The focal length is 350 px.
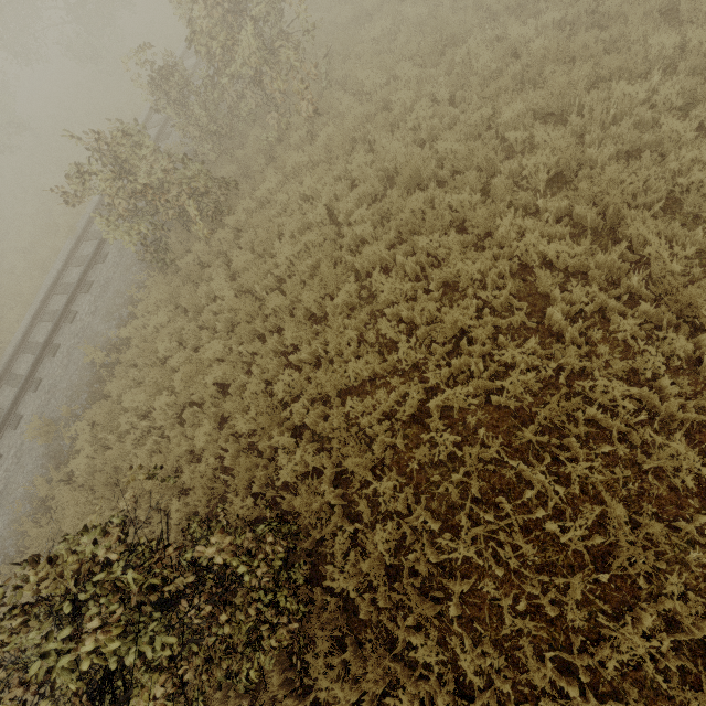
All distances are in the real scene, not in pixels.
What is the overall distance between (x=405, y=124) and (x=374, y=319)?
4.99 m

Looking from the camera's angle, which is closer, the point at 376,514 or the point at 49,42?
the point at 376,514

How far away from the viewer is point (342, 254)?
7434 mm

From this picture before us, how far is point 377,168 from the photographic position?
26.7 feet

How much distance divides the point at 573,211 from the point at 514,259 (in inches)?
52.9

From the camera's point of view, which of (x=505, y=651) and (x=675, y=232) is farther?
(x=675, y=232)

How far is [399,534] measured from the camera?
510 cm

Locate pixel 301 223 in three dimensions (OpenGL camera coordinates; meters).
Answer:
(-1.23, 3.11, -8.47)

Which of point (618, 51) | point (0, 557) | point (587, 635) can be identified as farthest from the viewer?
point (0, 557)

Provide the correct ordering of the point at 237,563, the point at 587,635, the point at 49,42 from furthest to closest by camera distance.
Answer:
the point at 49,42, the point at 587,635, the point at 237,563

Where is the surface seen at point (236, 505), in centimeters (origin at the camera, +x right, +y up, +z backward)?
(-203, -267, -616)

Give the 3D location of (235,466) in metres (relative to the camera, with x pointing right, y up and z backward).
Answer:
(-2.21, -2.13, -6.65)

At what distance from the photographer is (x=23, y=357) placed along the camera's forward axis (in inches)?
420

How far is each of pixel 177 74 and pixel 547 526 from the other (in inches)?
495

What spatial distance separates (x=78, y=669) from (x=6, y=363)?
1180 cm

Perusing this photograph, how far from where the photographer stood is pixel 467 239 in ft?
21.1

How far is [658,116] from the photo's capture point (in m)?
5.87

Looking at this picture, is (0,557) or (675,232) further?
(0,557)

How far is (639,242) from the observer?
538 centimetres

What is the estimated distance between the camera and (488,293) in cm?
571

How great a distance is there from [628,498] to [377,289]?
4872 mm

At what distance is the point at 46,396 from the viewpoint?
946 centimetres
